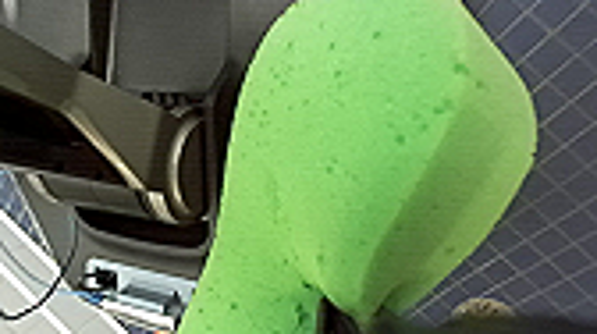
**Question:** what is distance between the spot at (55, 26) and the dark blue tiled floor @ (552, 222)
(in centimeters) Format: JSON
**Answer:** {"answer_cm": 85.6}

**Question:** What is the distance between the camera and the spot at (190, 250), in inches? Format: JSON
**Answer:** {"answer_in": 14.4}

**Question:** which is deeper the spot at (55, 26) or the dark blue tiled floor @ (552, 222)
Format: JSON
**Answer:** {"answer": "dark blue tiled floor @ (552, 222)"}

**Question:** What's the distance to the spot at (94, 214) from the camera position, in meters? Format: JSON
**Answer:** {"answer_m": 0.419}

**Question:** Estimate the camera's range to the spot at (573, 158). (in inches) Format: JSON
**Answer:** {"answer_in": 20.8}

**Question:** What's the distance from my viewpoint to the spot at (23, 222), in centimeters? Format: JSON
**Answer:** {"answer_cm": 93.4}

